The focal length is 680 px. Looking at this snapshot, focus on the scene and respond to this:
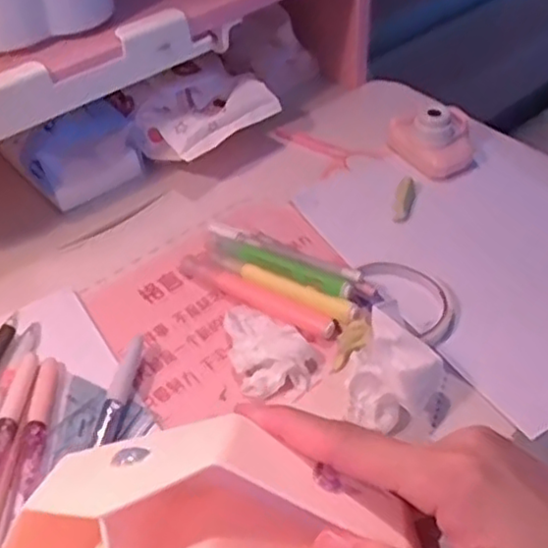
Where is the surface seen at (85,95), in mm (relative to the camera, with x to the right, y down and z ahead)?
(-141, -134, 520)

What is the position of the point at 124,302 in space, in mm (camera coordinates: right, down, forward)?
(-115, 22, 527)

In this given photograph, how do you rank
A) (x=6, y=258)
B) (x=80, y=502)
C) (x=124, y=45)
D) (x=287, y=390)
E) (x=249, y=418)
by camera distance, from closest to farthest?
(x=80, y=502) → (x=249, y=418) → (x=287, y=390) → (x=124, y=45) → (x=6, y=258)

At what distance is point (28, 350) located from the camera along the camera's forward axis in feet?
1.58

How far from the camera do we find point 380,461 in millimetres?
237

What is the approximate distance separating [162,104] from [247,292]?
21.0 centimetres

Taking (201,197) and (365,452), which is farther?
(201,197)

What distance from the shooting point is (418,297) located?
0.52 meters

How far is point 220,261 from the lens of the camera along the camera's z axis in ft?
1.76

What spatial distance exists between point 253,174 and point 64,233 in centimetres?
17.4

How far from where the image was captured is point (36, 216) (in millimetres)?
606

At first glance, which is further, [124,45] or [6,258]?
[6,258]

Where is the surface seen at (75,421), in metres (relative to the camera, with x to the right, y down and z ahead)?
(-0.130, 0.097, 0.449)

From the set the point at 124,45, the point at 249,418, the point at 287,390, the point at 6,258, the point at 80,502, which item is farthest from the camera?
the point at 6,258

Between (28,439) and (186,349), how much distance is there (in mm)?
121

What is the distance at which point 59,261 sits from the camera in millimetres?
576

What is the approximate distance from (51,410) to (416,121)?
1.287 ft

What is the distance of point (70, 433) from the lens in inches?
17.47

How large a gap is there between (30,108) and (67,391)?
0.663ft

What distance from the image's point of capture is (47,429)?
44.0 cm

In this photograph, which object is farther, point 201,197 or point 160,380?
point 201,197

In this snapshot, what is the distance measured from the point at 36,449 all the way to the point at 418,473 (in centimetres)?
28.4

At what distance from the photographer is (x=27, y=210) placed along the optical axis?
23.97 inches
